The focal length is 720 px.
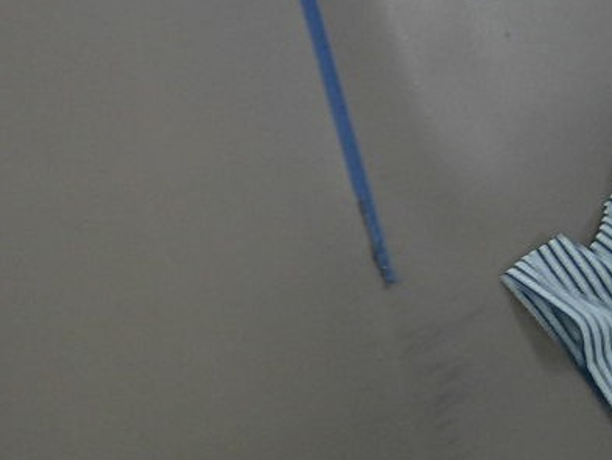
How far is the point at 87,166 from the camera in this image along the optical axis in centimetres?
40.6

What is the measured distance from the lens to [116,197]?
0.40 metres

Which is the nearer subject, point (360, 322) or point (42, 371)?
point (42, 371)

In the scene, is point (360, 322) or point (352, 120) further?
point (352, 120)

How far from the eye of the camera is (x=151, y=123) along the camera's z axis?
0.42 meters

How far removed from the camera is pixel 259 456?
37.3 centimetres

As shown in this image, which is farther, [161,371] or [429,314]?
[429,314]

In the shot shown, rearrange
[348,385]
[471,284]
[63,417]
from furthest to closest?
[471,284]
[348,385]
[63,417]

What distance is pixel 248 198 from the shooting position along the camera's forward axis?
0.42m

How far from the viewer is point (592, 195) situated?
1.483 feet

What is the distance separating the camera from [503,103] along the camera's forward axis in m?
0.46

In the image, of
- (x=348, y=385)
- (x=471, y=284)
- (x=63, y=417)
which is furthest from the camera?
(x=471, y=284)

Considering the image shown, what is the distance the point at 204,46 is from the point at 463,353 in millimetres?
236

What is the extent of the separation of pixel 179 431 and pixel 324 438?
3.01 inches

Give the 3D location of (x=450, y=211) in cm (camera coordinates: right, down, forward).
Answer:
(8.5, -1.1, 43.3)

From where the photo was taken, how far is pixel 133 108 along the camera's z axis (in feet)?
1.38

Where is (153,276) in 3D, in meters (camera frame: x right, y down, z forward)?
(-0.084, 0.026, 0.393)

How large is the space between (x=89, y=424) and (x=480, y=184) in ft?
0.86

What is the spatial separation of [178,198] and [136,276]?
51mm

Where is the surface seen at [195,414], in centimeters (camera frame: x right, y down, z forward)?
(-5.8, 9.7, 37.5)

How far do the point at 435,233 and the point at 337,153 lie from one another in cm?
7.4

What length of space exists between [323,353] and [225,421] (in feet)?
0.21

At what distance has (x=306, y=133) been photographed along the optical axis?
17.06 inches
